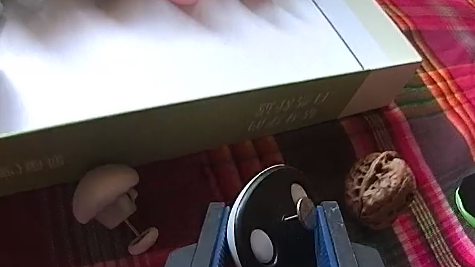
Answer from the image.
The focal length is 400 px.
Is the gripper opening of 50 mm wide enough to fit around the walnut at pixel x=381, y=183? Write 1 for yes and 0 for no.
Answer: 1
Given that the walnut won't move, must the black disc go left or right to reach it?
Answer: right
